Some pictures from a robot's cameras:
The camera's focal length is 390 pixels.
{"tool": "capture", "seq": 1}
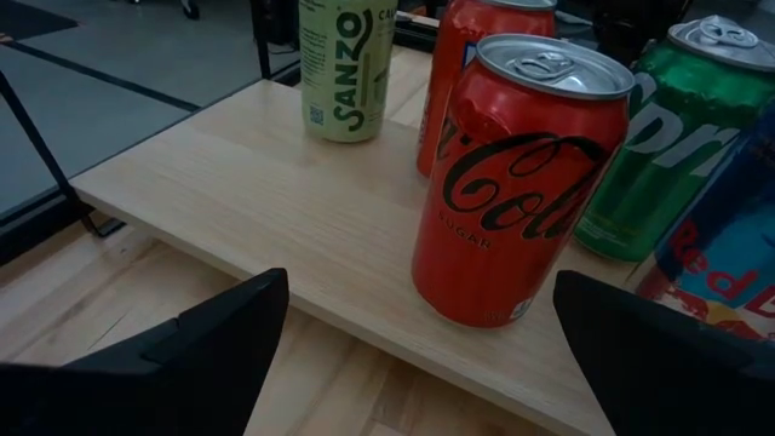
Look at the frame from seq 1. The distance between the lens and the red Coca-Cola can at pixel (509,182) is 13cm.
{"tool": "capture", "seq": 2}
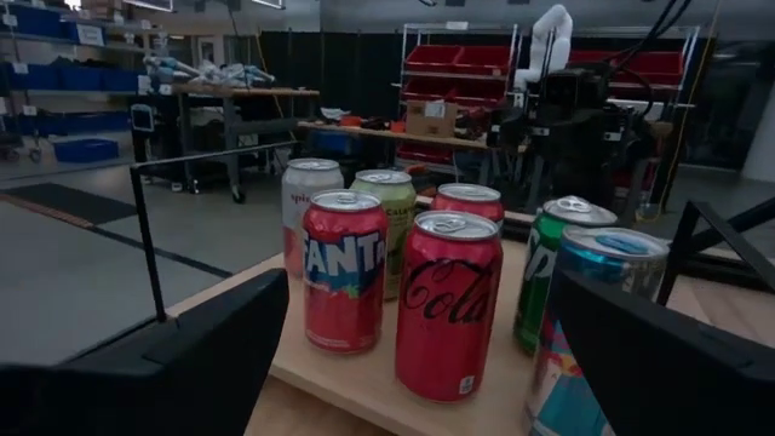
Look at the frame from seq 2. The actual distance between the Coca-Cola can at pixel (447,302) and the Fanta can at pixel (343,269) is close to 8cm.
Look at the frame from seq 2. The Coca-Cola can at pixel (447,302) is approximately 6cm in width.
